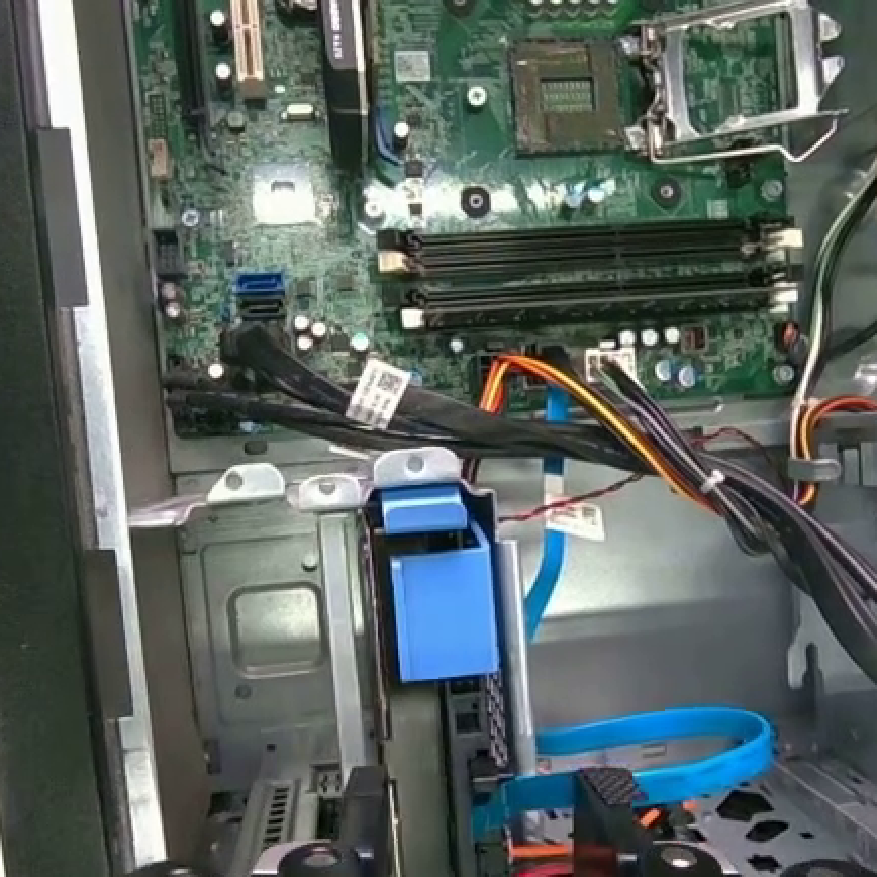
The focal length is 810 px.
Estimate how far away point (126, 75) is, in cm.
27.8
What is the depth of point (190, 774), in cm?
27.8
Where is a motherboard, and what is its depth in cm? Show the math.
Pixel: (409, 182)
Edges: (148, 200), (785, 200)
Size in the image = 785 − 148 = 637 px
Actual size ≈ 24.4 cm
Depth = focal length × actual size ÷ size in the image = 810 × 24.4 ÷ 637 = 31.0 cm
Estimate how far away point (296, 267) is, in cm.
29.6
